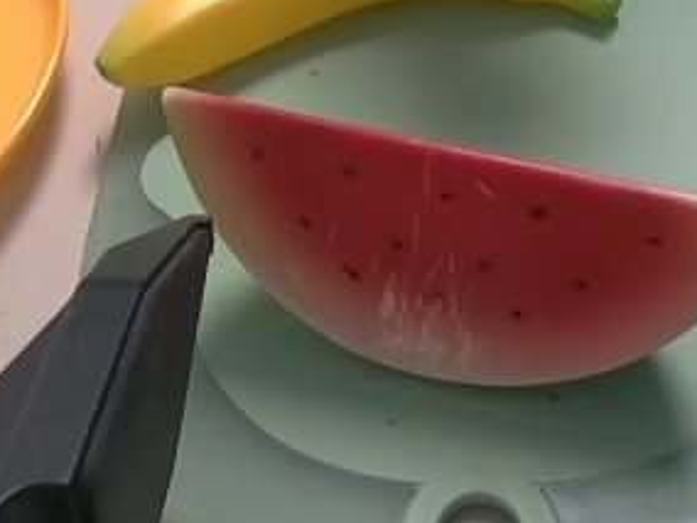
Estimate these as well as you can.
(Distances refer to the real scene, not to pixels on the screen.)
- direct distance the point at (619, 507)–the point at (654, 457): 1.3 cm.
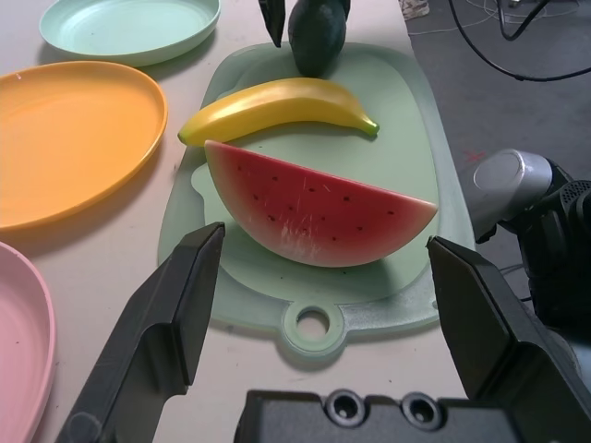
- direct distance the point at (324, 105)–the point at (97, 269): 19.5 cm.
